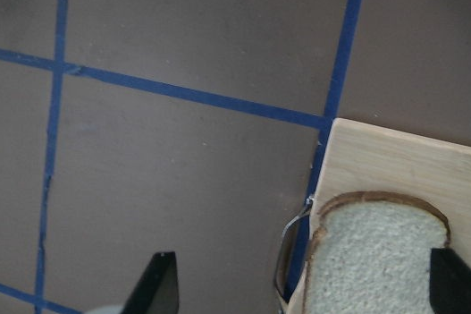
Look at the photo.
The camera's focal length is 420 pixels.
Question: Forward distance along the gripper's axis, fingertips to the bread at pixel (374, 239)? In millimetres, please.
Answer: 141 millimetres along the approach axis.

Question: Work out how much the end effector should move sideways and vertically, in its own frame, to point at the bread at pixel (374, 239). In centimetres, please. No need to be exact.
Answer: It's 6 centimetres to the right and 5 centimetres down in the gripper's frame.

